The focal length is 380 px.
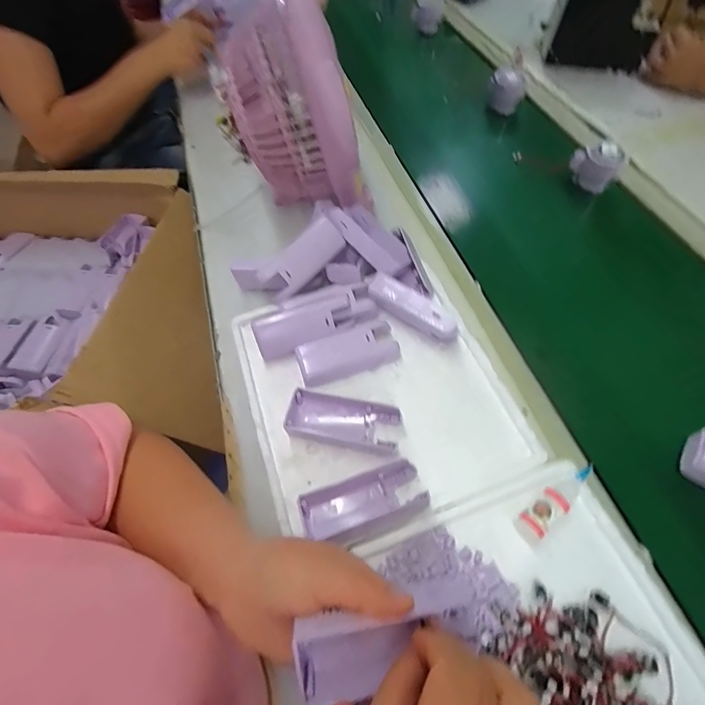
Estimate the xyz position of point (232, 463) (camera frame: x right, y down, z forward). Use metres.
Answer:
(-0.122, 0.113, 0.392)

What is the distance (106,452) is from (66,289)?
0.49 meters

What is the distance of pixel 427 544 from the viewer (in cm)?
32.8

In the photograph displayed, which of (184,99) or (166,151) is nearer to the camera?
(184,99)

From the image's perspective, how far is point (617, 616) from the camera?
0.29 metres

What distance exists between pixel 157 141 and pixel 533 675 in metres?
1.13

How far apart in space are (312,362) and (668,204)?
1.804 feet

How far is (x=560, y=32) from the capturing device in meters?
0.72

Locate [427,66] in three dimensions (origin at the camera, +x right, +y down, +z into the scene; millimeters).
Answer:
(226, -860, 1159)

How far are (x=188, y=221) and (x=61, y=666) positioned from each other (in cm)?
52.7

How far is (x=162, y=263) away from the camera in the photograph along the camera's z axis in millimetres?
549

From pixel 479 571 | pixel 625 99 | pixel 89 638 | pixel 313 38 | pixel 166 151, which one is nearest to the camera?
pixel 89 638

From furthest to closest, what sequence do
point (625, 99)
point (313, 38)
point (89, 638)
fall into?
point (625, 99) > point (313, 38) > point (89, 638)

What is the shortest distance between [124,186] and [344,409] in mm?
594

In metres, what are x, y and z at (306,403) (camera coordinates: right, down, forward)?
(-0.048, 0.053, 0.398)

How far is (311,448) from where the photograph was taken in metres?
0.38

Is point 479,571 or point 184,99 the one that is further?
point 184,99

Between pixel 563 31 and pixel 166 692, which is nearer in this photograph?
pixel 166 692

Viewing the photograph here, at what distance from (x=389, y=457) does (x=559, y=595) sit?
17.2 centimetres

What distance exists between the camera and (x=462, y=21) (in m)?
0.87

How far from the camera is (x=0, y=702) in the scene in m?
0.16

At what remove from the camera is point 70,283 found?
2.150ft

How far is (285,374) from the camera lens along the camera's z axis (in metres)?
0.43
